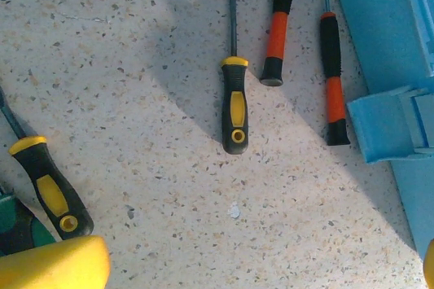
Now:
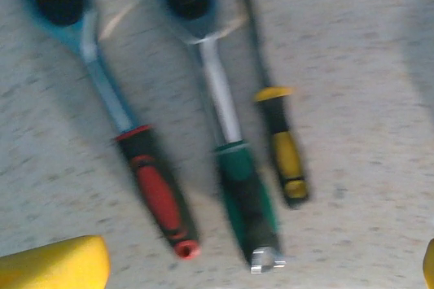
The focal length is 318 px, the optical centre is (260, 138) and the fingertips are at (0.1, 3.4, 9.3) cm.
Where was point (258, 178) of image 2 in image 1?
[30, 222]
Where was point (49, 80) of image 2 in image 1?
out of view
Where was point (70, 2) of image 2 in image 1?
out of view
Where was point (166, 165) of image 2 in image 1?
out of view
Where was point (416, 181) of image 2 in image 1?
[202, 183]
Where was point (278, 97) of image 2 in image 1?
[30, 146]
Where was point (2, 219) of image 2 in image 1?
out of view
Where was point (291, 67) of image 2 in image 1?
[46, 116]
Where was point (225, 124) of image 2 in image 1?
out of view
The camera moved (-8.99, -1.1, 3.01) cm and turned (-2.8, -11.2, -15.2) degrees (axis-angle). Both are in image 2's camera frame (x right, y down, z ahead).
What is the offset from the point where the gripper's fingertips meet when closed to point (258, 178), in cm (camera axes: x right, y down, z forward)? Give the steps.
In image 1: (30, 222)
Lens distortion: small
Corrected for the turn = (30, 222) rotated by (2.8, 11.2, 15.2) degrees = (105, 149)
Parallax in x = 105 - 258 = -153 px
Pixels from centre = 105 - 260 = -155 px
Depth = (focal length · move right - pixels from centre · move ahead) / parallax = (318 · (-8.99) - (-155) · 3.01) / (-153) = (-2858.82 - (-466.55)) / (-153) = -2392.27 / (-153) = 15.6 cm
Right of the camera = (x - centre x) · depth / focal length = (258 - 260) · 15.6 / 318 = -0.1 cm
Down from the camera = (y - centre y) · depth / focal length = (178 - 138) · 15.6 / 318 = 2.0 cm
Offset = (right, down, depth) - fingertips = (-0.1, 2.0, 15.6) - (0.1, 3.4, 9.3) = (-0.2, -1.4, 6.3) cm
Between the fingers? no
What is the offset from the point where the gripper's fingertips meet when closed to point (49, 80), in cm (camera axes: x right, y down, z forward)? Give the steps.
In image 1: out of view, so can't triangulate
Estimated depth ≈ 14.8 cm
Right of the camera = (x - centre x) · depth / focal length = (49 - 260) · 14.8 / 318 = -9.8 cm
Down from the camera = (y - centre y) · depth / focal length = (80 - 138) · 14.8 / 318 = -2.7 cm
Offset = (right, down, depth) - fingertips = (-9.8, -2.7, 14.8) - (0.1, 3.4, 9.3) = (-9.9, -6.1, 5.5) cm
Between the fingers? no
